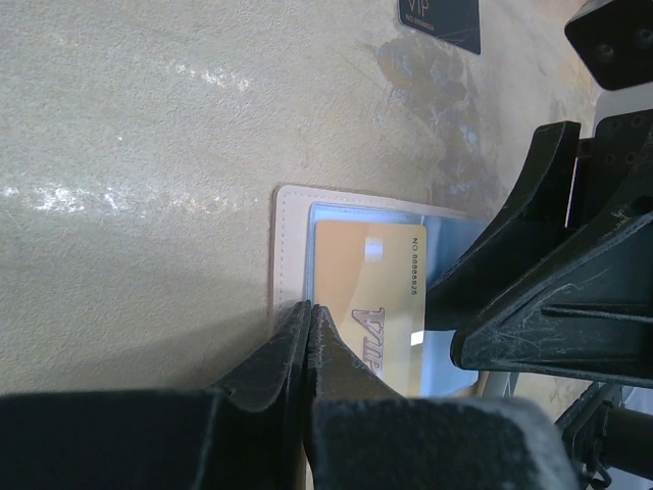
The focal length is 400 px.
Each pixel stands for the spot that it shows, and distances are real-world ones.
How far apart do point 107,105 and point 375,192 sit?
0.368 feet

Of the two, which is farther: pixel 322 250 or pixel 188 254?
pixel 322 250

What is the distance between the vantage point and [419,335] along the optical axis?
0.582 feet

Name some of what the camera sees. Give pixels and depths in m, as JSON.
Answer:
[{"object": "card holder", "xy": [290, 236], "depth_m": 0.150}]

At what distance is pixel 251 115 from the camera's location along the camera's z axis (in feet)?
0.452

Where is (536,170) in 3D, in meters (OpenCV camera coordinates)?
(0.096, -0.037, 0.188)

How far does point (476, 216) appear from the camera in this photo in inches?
9.82

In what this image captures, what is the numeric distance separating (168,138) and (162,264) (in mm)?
38

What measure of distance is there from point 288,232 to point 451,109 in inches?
5.39

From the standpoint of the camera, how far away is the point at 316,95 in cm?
15.8

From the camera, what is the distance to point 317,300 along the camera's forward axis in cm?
15.3

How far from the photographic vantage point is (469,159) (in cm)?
24.4

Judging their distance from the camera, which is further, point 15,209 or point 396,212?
point 396,212

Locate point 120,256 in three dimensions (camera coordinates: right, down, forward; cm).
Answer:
(-5.9, 0.2, 11.0)

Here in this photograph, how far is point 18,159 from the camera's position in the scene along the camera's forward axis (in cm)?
9.4

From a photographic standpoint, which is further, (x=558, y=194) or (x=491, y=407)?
(x=558, y=194)

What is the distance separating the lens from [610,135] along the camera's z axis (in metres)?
0.174

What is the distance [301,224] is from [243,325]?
44mm
